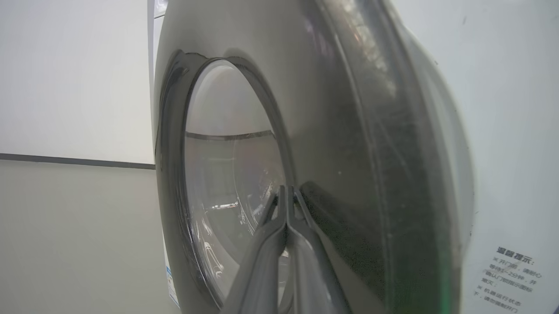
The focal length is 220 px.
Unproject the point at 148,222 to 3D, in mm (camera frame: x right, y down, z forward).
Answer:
(-526, 270, 855)

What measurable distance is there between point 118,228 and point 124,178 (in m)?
0.54

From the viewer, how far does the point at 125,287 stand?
1.884ft

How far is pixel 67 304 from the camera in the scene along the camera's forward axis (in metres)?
0.50

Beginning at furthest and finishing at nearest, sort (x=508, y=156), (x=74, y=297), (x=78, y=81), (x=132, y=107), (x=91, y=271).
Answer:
(x=132, y=107)
(x=78, y=81)
(x=91, y=271)
(x=74, y=297)
(x=508, y=156)

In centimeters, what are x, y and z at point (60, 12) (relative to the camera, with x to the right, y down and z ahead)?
(-104.8, -69.2, 95.5)

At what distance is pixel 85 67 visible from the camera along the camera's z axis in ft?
3.58

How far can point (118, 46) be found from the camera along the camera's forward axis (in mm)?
1113

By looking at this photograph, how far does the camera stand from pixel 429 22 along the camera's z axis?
0.422ft

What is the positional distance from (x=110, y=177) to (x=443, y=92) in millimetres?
1544

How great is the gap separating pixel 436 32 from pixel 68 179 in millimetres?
1591

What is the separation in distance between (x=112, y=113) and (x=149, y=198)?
0.69 metres

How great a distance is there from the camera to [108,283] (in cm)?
57.6

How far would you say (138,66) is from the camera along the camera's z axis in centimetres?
124.1

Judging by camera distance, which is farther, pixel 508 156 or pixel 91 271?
pixel 91 271

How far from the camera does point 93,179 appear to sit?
3.823 feet

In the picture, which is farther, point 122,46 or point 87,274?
point 122,46

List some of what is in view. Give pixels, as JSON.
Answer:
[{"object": "door", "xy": [349, 131]}]
